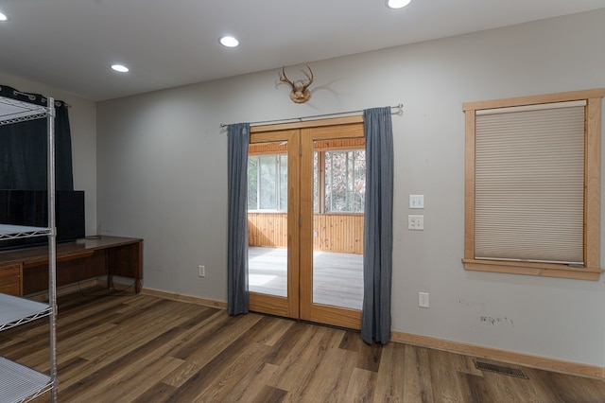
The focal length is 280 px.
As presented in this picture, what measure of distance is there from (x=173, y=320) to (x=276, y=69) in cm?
293

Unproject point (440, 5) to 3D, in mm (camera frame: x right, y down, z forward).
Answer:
(999, -1425, 2055)

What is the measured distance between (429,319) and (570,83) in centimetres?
219

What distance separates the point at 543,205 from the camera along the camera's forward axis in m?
2.25

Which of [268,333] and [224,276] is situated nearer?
[268,333]

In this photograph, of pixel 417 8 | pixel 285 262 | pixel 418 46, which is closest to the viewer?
pixel 417 8

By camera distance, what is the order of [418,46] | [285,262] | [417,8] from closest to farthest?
[417,8] → [418,46] → [285,262]

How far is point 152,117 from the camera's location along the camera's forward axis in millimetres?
3766

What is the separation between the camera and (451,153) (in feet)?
8.10

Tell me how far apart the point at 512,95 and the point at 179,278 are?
4.01 metres

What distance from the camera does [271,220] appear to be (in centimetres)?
322

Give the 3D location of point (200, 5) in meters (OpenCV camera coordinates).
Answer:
(-0.74, -1.42, 2.05)

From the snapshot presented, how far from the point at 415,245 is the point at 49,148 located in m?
2.62

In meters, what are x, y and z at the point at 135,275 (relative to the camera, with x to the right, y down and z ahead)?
(-2.25, 1.00, 3.82)

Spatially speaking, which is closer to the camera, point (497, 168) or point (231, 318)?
point (497, 168)

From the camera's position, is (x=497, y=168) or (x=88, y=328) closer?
(x=497, y=168)

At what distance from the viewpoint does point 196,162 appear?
3498 millimetres

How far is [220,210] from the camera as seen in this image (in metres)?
3.37

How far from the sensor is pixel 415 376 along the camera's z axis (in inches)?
83.8

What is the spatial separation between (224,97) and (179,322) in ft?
8.39

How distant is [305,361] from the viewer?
90.7 inches

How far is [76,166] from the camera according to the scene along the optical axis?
3.96 meters

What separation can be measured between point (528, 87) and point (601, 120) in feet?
1.77
